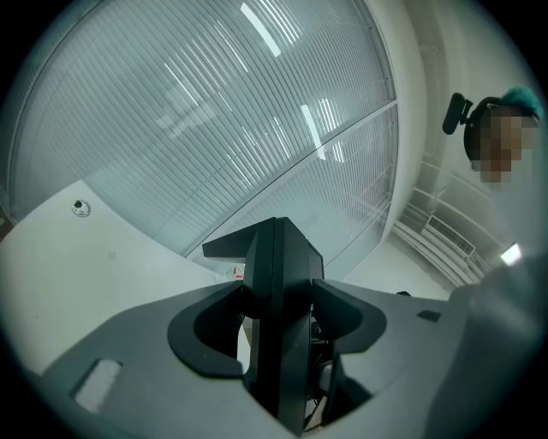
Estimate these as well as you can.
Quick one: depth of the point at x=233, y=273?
21.8 in
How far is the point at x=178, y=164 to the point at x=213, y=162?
4.8 in
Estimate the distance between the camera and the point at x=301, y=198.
26.2 in
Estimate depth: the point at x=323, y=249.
41.4 in
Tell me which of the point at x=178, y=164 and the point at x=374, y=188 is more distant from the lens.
the point at x=374, y=188
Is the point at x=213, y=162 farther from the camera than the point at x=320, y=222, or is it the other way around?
the point at x=320, y=222
